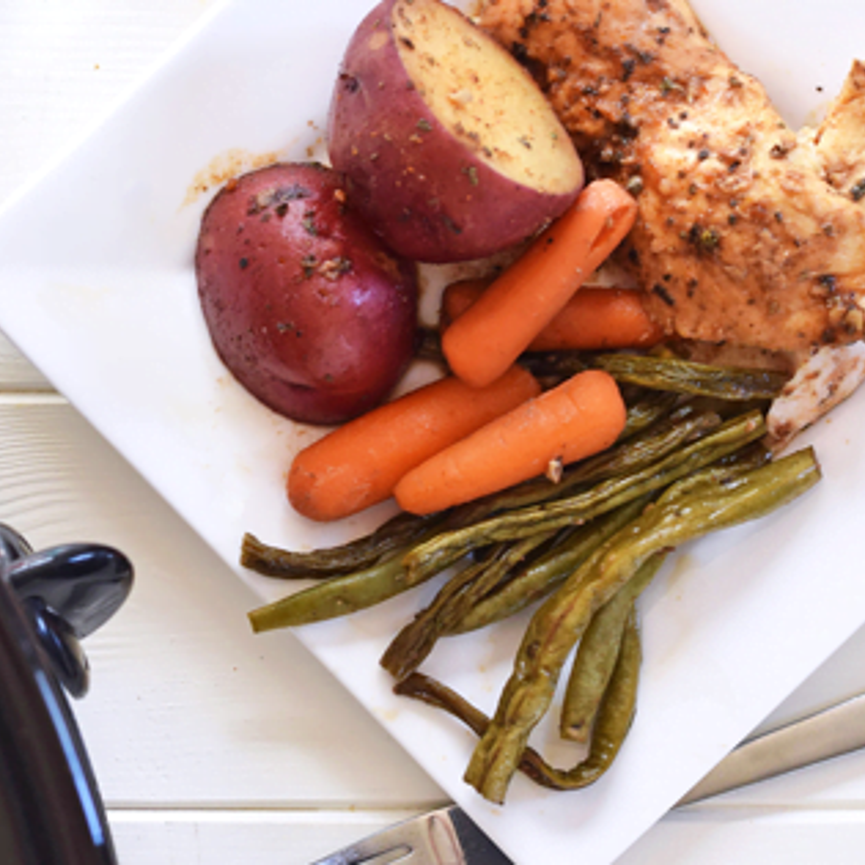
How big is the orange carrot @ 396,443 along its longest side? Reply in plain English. Roughly 2.2 inches at its longest.
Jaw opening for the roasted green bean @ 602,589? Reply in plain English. Approximately 0.3 inches.
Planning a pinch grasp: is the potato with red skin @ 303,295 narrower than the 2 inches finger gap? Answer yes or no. Yes.
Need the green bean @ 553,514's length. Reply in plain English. 4.4 inches.
